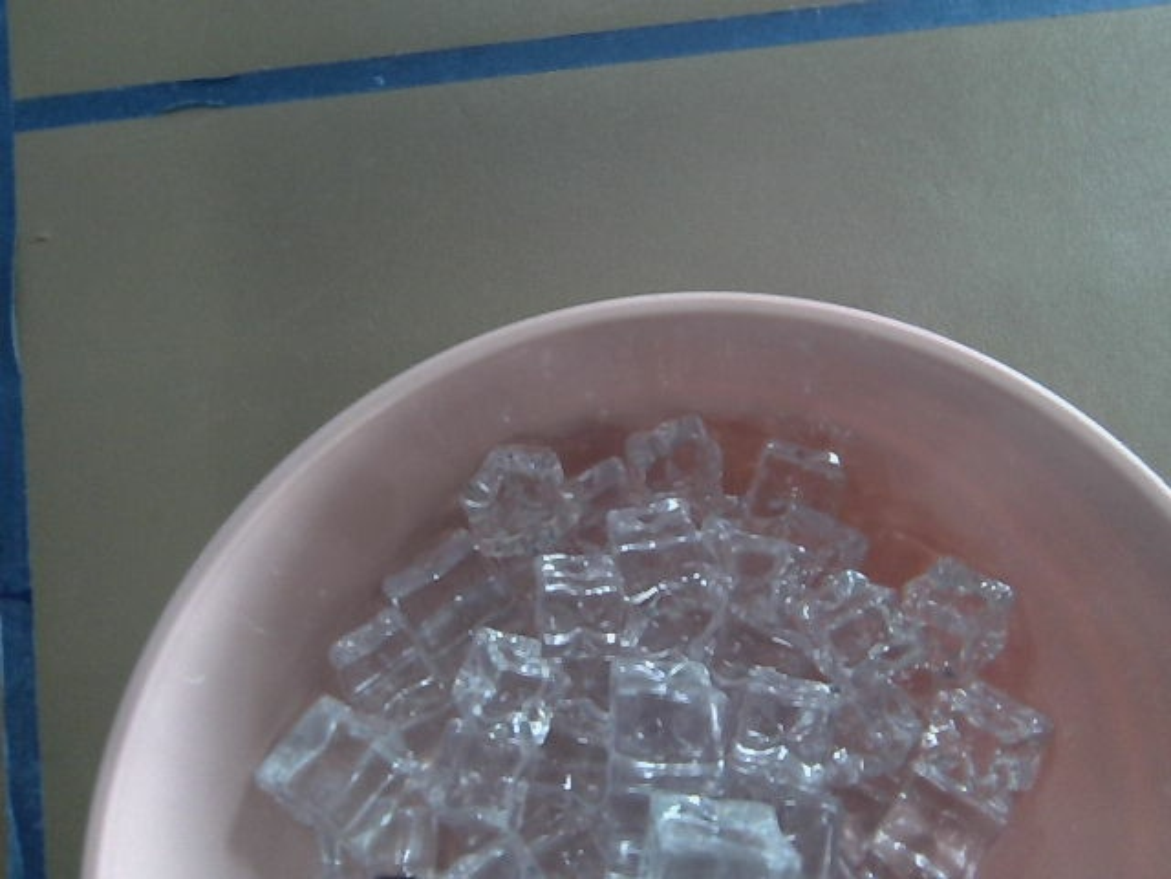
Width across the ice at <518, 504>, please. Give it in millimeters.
23
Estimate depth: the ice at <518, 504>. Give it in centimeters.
19.2
